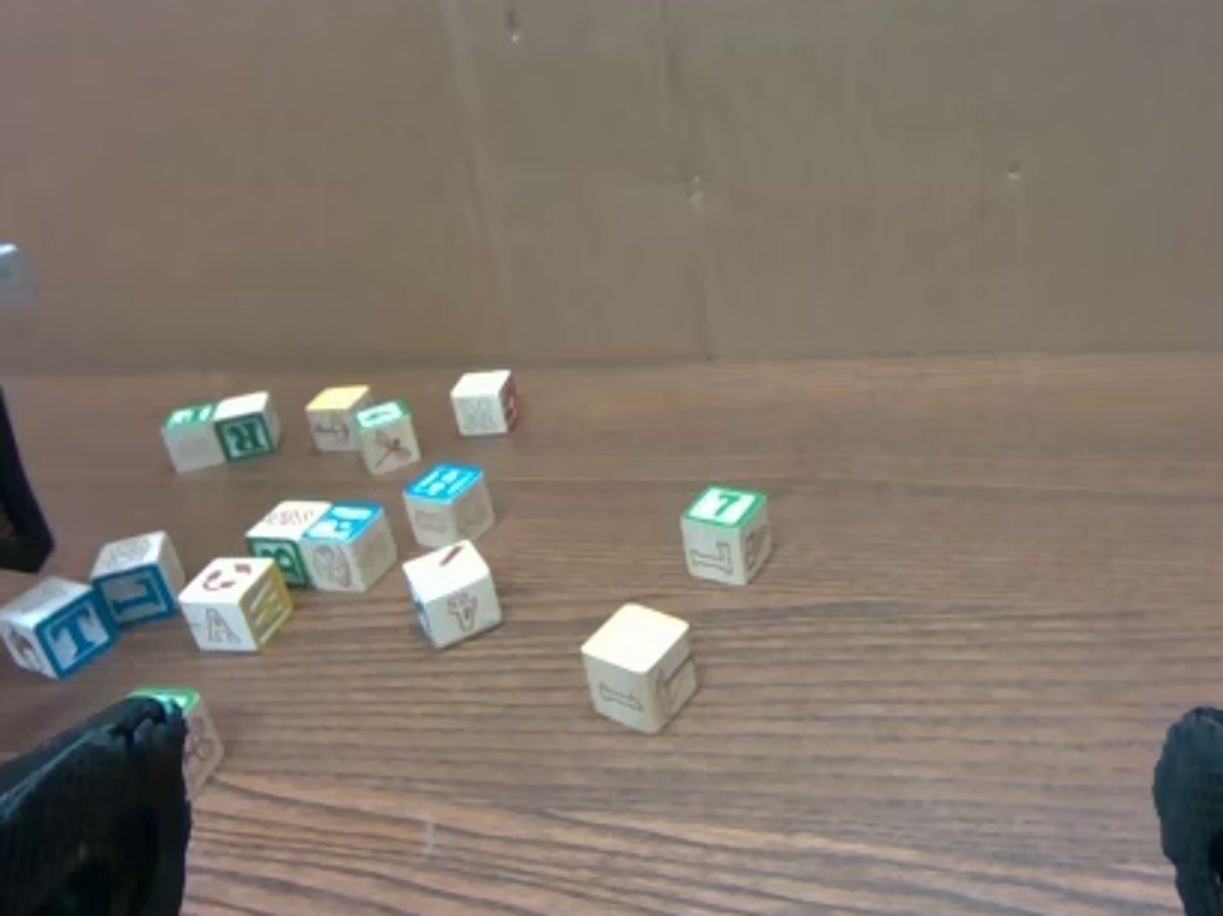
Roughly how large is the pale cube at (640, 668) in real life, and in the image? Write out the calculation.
True size ≈ 4.6 cm
Endpoints: (599, 710), (686, 623)
Apparent size = √((686 - 599)² + (710 - 623)²) = 123 px
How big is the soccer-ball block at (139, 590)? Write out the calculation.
True size ≈ 3.8 cm
Endpoints: (126, 541), (148, 619)
Apparent size = √((148 - 126)² + (619 - 541)²) = 81 px
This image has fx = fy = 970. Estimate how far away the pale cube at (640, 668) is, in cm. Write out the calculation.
Distance = focal length · true size / apparent size = 970 · 4.6 / 123 = 36.3 cm
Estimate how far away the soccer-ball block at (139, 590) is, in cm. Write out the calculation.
Distance = focal length · true size / apparent size = 970 · 3.8 / 81 = 45.5 cm
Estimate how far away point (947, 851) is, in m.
0.292
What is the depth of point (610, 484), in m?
0.520
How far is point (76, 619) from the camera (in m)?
0.426
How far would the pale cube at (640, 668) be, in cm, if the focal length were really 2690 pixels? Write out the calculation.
Distance = focal length · true size / apparent size = 2690 · 4.6 / 123 = 100.6 cm
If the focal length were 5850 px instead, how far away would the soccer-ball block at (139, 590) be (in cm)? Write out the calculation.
Distance = focal length · true size / apparent size = 5850 · 3.8 / 81 = 274.4 cm
